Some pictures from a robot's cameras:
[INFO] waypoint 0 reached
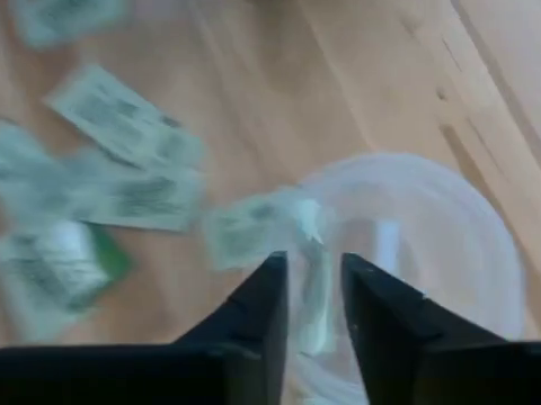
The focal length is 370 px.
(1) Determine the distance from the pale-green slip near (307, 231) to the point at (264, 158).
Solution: Around 1.9 inches.
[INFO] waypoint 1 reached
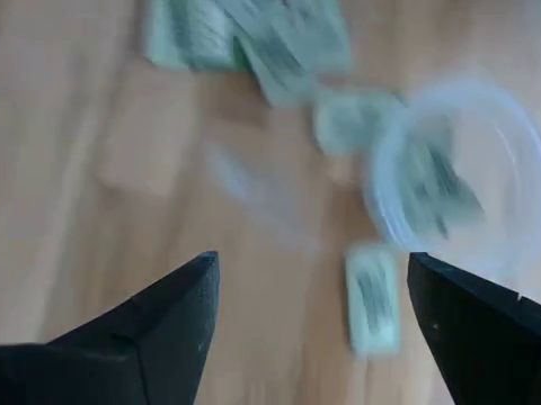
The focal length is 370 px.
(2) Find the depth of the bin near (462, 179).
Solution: Around 9.6 inches.
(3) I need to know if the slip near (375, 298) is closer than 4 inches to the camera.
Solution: No.
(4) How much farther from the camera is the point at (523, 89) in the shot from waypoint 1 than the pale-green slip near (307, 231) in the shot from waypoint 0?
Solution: 2.8 inches.
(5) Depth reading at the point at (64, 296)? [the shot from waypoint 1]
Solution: Around 7.1 inches.
